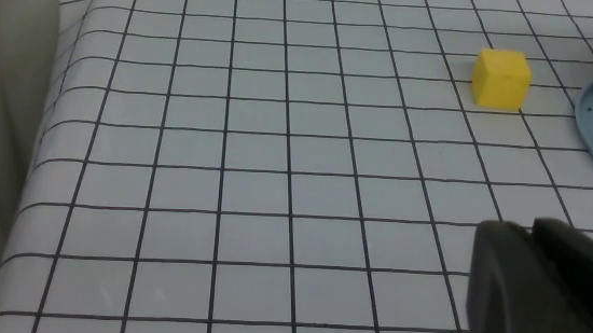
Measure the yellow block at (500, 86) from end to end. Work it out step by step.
True size ≈ 5.2 cm
Endpoints: (498, 108), (504, 49)
Size in the image = √((504 − 498)² + (108 − 49)²) = 59 px
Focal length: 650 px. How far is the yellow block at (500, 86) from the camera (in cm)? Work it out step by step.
Depth = focal length × true size ÷ size in the image = 650 × 5.2 ÷ 59 = 57.3 cm
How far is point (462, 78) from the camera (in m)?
0.605
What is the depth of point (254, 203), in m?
0.469
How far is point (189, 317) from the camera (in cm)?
39.7
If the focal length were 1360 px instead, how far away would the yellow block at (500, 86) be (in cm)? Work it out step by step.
Depth = focal length × true size ÷ size in the image = 1360 × 5.2 ÷ 59 = 119.9 cm
